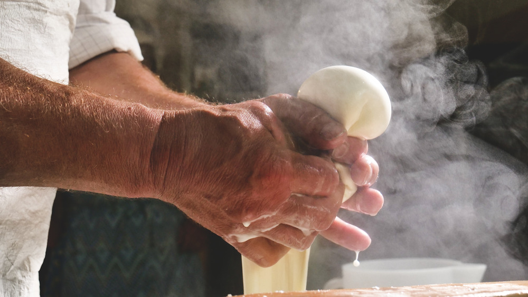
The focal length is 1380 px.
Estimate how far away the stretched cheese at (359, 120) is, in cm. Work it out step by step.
Edges: (305, 79), (354, 193)
True size ≈ 9.0 cm
Size in pixels = √((354 − 305)² + (193 − 79)²) = 124 px
Distance from the camera = focal length × true size / size in pixels = 1380 × 9.0 / 124 = 100.2 cm
